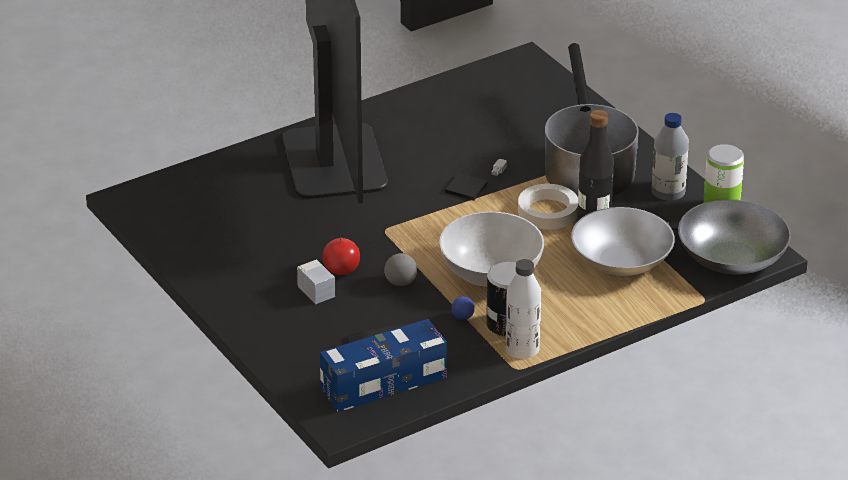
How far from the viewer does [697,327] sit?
606.0cm

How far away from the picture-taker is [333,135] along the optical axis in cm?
506.5

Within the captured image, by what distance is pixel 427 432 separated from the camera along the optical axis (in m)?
5.77

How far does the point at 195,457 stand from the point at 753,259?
4.836ft

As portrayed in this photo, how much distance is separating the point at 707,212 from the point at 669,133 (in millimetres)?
158

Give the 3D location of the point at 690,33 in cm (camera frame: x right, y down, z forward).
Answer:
(69.2, -53.6, 705.9)

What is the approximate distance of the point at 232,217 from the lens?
191.77 inches

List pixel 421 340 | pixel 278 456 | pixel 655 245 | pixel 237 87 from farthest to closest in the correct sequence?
pixel 237 87 → pixel 278 456 → pixel 655 245 → pixel 421 340

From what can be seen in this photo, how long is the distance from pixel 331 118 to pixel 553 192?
0.42 meters

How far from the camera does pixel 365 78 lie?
6884 millimetres

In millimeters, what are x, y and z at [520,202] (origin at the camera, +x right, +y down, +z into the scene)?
(173, -67, 4867)

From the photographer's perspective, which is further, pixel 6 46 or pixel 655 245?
pixel 6 46

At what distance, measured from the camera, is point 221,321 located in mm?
4626

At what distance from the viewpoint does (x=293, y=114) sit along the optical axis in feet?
22.15

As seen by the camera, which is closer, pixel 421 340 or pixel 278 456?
pixel 421 340

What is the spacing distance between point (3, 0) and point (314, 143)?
93.43 inches

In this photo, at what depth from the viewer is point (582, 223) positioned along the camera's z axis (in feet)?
15.69
